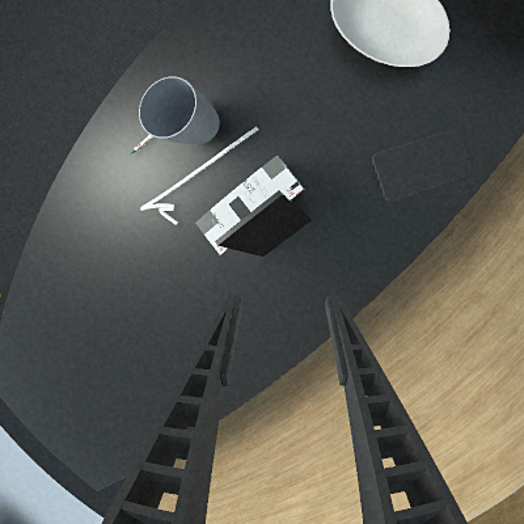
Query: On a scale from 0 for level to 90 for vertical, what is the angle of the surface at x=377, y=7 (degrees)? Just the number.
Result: 3
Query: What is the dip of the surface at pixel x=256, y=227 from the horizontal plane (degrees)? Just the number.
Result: 67
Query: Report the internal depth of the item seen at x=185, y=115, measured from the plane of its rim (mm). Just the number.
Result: 112
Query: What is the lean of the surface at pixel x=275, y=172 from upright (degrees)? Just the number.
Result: 90
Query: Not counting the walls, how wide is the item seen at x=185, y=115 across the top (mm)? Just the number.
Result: 73
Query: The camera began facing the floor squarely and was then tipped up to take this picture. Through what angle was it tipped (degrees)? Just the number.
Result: 17
